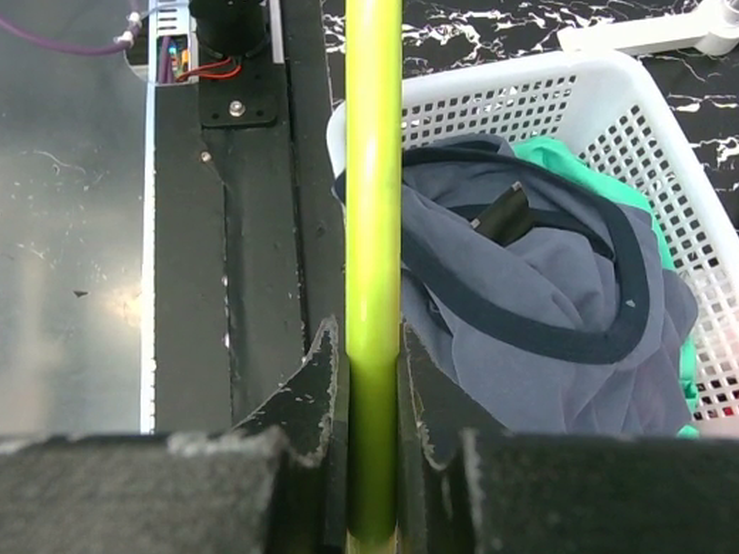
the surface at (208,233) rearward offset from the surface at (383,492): 14in
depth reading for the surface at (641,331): 13in
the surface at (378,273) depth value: 4in
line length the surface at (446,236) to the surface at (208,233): 9in
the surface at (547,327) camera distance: 11in
